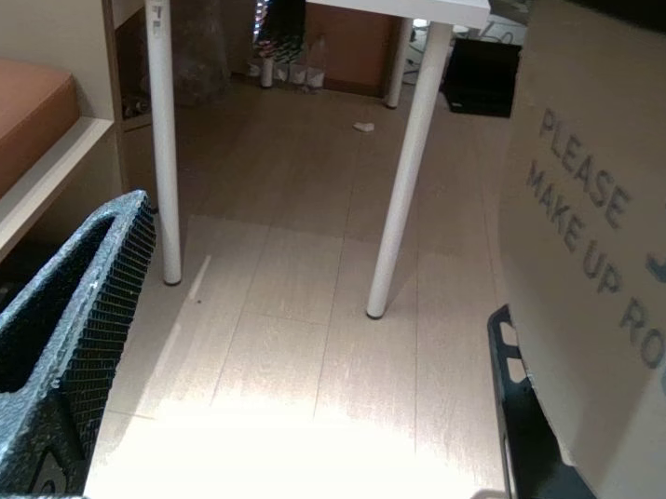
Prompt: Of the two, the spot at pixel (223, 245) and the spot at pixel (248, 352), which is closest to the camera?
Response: The spot at pixel (248, 352).

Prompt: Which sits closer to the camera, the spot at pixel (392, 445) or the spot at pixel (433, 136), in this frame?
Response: The spot at pixel (392, 445).

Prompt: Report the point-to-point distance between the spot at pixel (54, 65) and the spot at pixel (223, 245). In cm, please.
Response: 61 cm.

